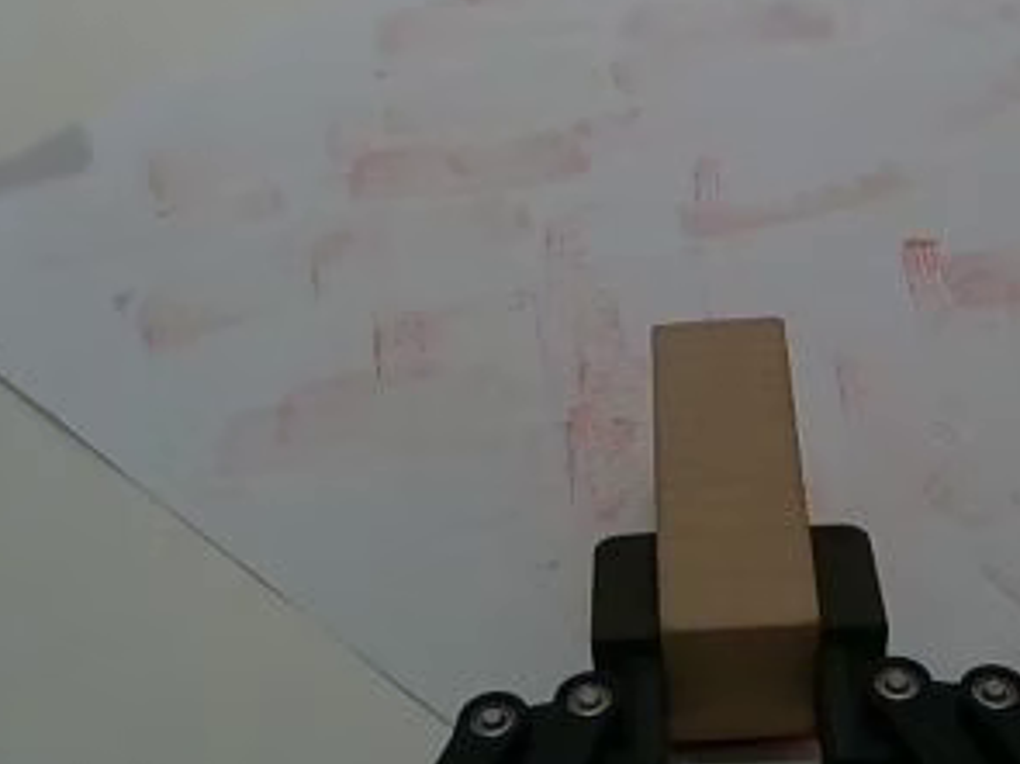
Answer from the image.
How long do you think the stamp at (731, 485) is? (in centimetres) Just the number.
5.3
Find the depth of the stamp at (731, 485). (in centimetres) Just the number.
16.9
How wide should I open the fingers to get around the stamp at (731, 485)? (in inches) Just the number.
0.7
